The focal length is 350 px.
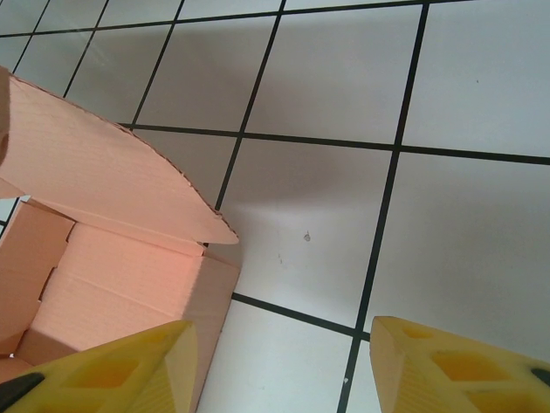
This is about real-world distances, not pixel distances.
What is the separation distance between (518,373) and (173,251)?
7.54 inches

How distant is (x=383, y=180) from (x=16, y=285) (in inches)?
9.78

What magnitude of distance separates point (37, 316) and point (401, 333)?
0.262 m

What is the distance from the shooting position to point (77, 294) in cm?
23.6

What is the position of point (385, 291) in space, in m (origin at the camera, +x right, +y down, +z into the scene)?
(0.054, 0.041, 0.168)

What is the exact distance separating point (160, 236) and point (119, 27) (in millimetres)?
240

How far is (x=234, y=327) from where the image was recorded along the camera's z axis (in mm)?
190

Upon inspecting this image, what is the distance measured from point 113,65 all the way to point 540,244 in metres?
0.336

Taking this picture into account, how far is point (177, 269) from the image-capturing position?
0.214 metres

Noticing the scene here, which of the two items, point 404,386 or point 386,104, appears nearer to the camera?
point 404,386

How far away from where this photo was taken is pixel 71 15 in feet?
1.177

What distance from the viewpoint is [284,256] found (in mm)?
193

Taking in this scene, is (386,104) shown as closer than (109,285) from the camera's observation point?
Yes

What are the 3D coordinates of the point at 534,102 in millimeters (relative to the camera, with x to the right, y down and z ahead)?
(130, -52, 171)

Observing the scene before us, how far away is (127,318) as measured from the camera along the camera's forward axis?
21.6 centimetres

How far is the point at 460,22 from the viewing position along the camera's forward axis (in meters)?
0.199

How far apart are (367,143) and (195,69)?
0.150 metres

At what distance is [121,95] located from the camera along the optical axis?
0.944 feet

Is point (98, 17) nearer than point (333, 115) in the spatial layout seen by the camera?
No

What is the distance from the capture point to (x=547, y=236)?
0.497ft

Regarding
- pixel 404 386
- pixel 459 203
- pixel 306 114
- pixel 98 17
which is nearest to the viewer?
pixel 404 386

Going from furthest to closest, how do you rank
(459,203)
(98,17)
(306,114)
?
(98,17) > (306,114) > (459,203)

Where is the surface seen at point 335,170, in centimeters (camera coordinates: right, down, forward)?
(3.5, -2.0, 19.8)
